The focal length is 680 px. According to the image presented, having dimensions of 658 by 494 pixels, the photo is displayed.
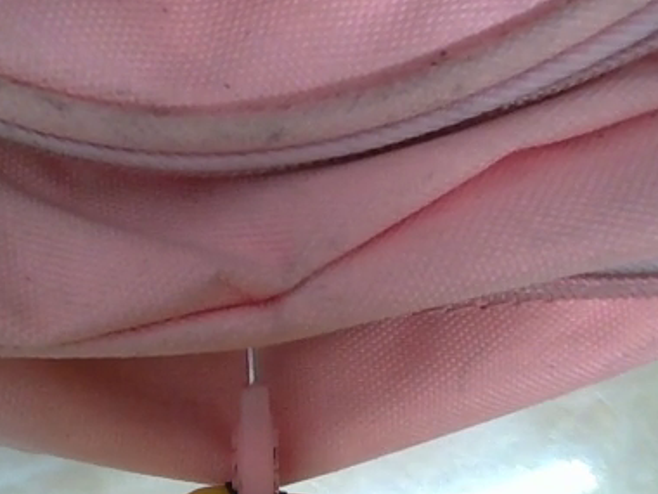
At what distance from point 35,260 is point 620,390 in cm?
10.6

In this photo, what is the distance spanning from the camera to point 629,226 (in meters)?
0.08

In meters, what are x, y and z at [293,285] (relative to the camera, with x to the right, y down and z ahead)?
(-0.005, 0.005, 0.086)

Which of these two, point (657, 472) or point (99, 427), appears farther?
point (657, 472)

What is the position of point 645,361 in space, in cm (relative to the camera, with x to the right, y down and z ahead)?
(4.6, 1.7, 10.4)

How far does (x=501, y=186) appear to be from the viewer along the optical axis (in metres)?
0.09

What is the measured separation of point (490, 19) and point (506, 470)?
0.08m

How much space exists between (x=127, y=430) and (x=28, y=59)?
0.05 m

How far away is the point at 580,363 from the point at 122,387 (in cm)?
6.6

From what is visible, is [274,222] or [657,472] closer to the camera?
[274,222]

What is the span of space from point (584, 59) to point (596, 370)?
0.04 m

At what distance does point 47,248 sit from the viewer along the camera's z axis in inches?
3.20

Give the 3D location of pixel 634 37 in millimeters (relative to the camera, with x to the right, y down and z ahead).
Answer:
(36, -25, 86)

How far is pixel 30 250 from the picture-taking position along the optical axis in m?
0.08

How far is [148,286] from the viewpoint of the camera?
84 millimetres

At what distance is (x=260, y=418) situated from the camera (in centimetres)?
8.7

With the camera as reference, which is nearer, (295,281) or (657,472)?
(295,281)

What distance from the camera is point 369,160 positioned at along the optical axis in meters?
0.09

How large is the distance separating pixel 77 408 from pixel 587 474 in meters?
0.10

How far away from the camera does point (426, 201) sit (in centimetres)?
8.5

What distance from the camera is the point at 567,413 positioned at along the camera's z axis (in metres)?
0.13
